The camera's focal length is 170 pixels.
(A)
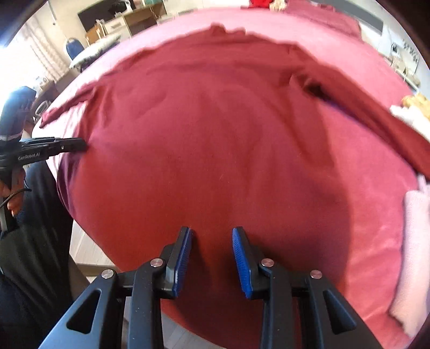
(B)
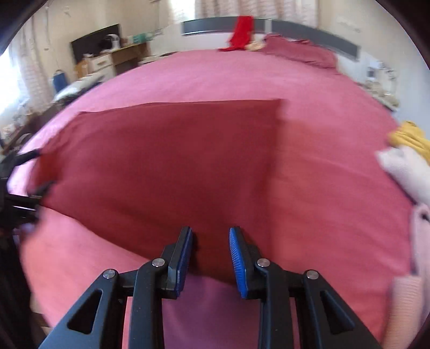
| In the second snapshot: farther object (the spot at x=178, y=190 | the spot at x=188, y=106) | spot at x=188, y=106 |
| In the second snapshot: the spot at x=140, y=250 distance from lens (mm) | 109 |
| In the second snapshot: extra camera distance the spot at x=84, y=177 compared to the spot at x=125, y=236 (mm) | 32 |
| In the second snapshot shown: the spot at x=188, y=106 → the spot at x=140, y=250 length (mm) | 181 |
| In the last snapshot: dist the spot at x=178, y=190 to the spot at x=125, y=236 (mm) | 58 |
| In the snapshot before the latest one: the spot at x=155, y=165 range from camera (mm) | 161 |
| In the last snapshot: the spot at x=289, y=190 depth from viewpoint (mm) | 126 |
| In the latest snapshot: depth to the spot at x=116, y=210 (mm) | 125 |
